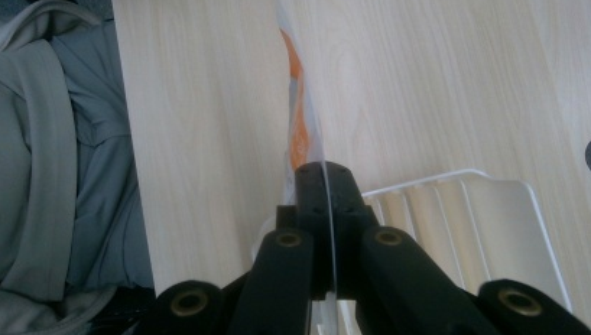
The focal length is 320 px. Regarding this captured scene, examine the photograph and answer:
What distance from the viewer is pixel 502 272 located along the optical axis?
0.325 m

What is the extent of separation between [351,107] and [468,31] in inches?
6.30

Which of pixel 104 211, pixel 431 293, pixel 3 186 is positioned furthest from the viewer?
pixel 104 211

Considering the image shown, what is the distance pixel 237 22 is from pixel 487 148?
0.313 metres

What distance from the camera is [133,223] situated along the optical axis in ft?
1.318

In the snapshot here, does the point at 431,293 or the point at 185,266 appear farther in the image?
the point at 185,266

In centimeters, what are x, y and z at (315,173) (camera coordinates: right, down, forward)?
(0.7, 0.2, 11.3)

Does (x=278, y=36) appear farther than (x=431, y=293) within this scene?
Yes

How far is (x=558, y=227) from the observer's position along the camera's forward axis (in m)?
0.337

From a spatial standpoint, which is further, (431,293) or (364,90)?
(364,90)

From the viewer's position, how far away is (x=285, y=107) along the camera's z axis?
0.351 metres

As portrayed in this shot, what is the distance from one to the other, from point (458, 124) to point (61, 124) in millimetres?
459

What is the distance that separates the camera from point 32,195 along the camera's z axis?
349mm

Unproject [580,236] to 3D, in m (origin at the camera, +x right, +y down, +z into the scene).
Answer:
(0.302, 0.073, 0.336)

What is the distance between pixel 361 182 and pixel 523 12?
26.8cm

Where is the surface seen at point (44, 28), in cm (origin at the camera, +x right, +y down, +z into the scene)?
(-35.4, -19.7, 43.4)

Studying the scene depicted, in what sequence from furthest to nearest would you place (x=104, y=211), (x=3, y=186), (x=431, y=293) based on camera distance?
1. (x=104, y=211)
2. (x=3, y=186)
3. (x=431, y=293)

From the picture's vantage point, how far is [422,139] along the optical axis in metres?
0.346

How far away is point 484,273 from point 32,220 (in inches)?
19.71

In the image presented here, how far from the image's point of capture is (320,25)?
1.174ft

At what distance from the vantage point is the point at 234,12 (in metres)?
0.361

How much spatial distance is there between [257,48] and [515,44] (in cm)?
29.0

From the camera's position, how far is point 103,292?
1.558 feet
